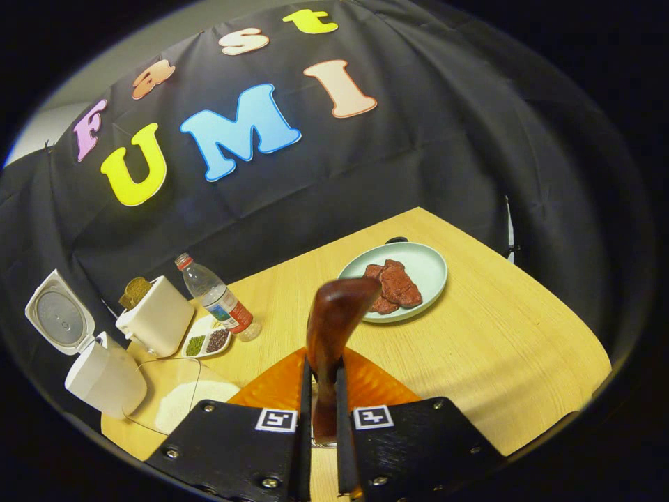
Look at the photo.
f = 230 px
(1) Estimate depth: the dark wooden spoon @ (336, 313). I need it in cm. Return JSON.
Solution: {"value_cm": 8.3}
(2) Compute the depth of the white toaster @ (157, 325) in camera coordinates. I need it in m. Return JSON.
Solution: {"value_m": 0.400}
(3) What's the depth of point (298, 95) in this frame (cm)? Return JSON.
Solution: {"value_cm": 54.7}
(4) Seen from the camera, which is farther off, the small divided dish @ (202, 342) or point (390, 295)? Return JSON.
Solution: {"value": "small divided dish @ (202, 342)"}
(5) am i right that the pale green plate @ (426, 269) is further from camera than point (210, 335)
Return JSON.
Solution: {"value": false}
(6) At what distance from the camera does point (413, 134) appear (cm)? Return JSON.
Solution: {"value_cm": 60.6}
